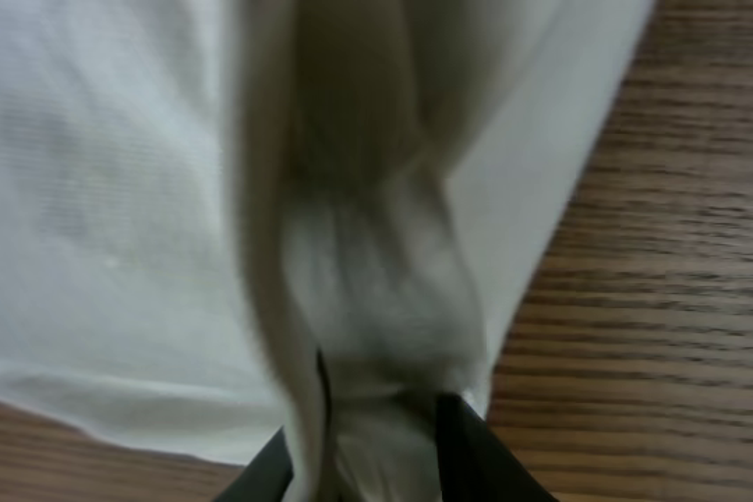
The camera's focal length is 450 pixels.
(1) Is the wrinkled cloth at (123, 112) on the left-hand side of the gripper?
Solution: Yep.
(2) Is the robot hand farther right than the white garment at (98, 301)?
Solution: Yep.
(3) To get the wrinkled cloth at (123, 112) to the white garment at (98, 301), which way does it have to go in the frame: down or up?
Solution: Down.
